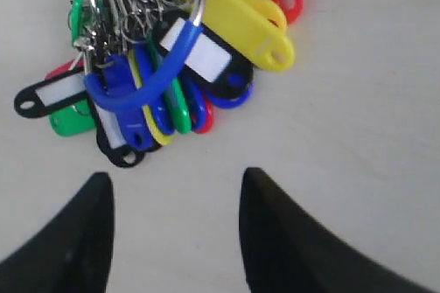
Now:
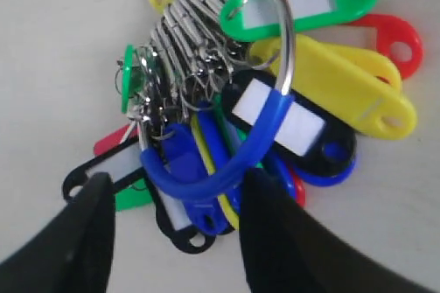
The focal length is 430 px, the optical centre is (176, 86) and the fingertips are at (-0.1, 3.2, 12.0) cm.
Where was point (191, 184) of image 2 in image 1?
[122, 98]
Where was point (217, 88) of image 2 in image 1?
[151, 25]
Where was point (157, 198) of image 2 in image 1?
[98, 122]
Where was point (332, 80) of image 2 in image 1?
[235, 19]
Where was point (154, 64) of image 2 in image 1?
[101, 4]
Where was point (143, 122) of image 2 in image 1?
[88, 51]
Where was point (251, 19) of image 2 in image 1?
out of view
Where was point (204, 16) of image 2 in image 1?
out of view
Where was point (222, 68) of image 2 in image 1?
[156, 9]
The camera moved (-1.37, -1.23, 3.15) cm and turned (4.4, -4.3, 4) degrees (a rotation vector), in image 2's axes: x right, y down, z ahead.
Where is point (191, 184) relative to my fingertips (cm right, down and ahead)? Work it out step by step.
Match in image 1: (122, 98)
Lens distortion: small
Corrected for the turn = (122, 98) rotated by (-4.4, 4.3, -4) degrees = (156, 134)
Parallax in y = 134 - 184 = -50 px
Pixels from centre = 134 - 86 = 48 px
Depth = (focal length * move down - pixels from centre * move ahead) / parallax = (430 * (-1.23) - 48 * 3.15) / (-50) = (-528.9 - 151.2) / (-50) = -680.1 / (-50) = 13.6 cm
Right of the camera = (x - centre x) * depth / focal length = (191 - 176) * 13.6 / 430 = 0.5 cm
Down from the camera = (y - centre y) * depth / focal length = (184 - 86) * 13.6 / 430 = 3.1 cm
Offset = (right, down, depth) - fingertips = (0.5, 3.1, 13.6) - (-0.1, 3.2, 12.0) = (0.6, -0.1, 1.6) cm
Would the fingertips close on that exact spot? no
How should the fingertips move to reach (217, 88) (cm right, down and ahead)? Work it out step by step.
Match in image 1: (151, 25)
Lens distortion: small
Corrected for the turn = (151, 25) rotated by (-4.4, 4.3, -4) degrees = (180, 59)
Parallax in x = 180 - 217 = -37 px
Pixels from centre = 180 - 176 = 4 px
Depth = (focal length * move right - pixels from centre * move ahead) / parallax = (430 * (-1.37) - 4 * 3.15) / (-37) = (-589.1 - 12.6) / (-37) = -601.7 / (-37) = 16.3 cm
Right of the camera = (x - centre x) * depth / focal length = (217 - 176) * 16.3 / 430 = 1.6 cm
Down from the camera = (y - centre y) * depth / focal length = (88 - 86) * 16.3 / 430 = 0.1 cm
Offset = (right, down, depth) - fingertips = (1.6, 0.1, 16.3) - (-0.1, 3.2, 12.0) = (1.7, -3.1, 4.3) cm
Would the fingertips close on that exact spot? no
